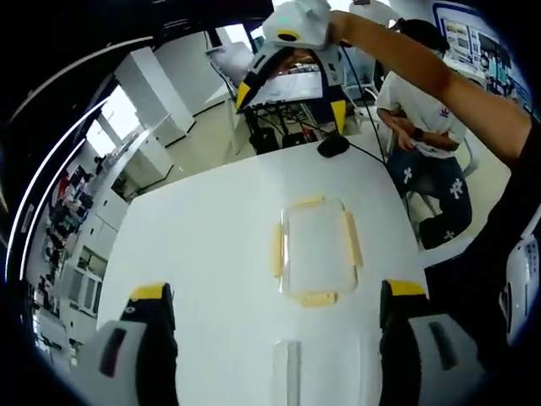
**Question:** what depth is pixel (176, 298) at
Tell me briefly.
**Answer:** 35.8 cm or so.

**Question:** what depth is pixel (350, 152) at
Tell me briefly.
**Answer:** 45.9 cm or so.

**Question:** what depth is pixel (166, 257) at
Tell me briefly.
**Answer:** 45.1 cm or so.

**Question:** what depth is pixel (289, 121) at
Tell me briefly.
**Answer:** 225.5 cm or so.

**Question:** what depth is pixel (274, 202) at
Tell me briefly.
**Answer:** 44.0 cm or so.

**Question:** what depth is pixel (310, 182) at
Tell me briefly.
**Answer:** 44.3 cm or so.

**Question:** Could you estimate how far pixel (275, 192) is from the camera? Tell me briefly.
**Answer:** Depth: 46.1 cm.

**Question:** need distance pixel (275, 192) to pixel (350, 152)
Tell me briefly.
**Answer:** Just about 24.1 cm.

